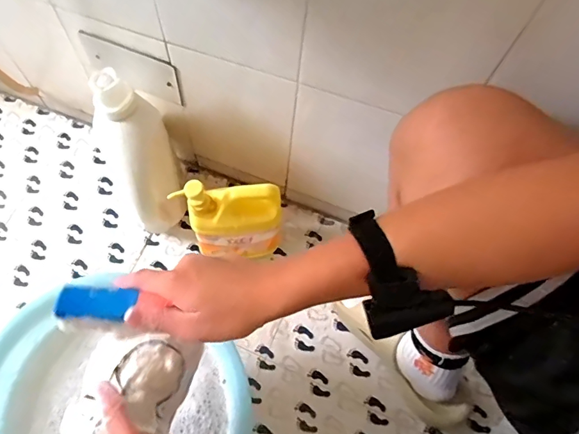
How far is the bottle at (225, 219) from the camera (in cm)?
75.4
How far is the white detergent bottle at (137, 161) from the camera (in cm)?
71.5
